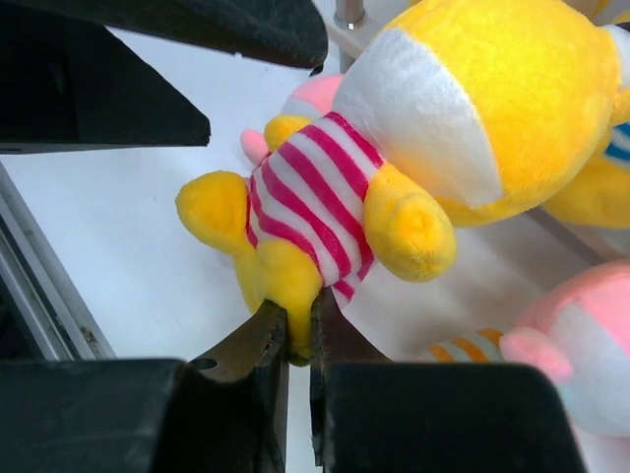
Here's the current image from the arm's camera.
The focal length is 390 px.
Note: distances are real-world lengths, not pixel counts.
What distance separates pixel (557, 65) from pixel (432, 19)?
Answer: 4.0 cm
Calculate the distance from pixel (192, 219) to pixel (196, 52).
Answer: 36.9 cm
7 cm — is pixel (557, 65) closer than that to the camera?
Answer: No
quick q: pixel (192, 219) farther from cam than pixel (196, 52)?
Answer: No
Give me the range from the camera to pixel (432, 19).
Answer: 11.8 cm
